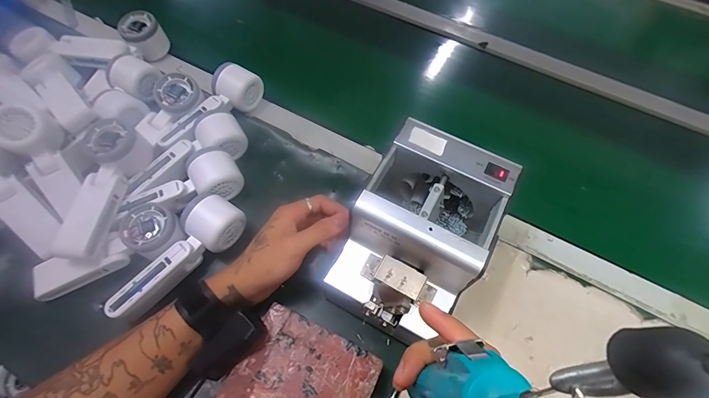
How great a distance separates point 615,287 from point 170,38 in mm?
721

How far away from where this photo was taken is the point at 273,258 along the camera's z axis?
0.36 m

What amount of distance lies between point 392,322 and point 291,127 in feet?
1.04

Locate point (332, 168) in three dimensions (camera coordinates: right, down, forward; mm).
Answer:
(-30, -43, 501)

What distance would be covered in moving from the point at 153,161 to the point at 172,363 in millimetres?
244

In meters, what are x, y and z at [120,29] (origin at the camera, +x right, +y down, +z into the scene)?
(-0.335, -0.244, 0.516)

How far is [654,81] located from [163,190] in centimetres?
111.3

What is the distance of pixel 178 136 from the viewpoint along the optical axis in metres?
0.47

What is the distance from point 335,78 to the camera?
3.534 ft

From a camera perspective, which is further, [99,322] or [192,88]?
[192,88]

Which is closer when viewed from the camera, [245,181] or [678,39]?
[245,181]

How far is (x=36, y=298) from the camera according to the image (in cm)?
38.9

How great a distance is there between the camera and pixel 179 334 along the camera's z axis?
1.133 feet

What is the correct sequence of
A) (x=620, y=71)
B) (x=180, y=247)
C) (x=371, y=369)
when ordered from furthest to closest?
(x=620, y=71) > (x=180, y=247) > (x=371, y=369)

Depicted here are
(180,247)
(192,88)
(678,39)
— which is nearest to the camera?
(180,247)

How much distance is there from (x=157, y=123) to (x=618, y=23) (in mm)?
1015

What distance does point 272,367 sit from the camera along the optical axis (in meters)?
0.35

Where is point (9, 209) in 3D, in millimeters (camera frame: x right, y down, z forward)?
(-398, 12, 416)

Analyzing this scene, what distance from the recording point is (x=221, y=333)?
0.35m

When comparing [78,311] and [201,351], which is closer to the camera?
[201,351]

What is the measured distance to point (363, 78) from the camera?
47.13 inches

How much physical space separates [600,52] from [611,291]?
75.7 cm

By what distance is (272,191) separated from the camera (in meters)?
0.48
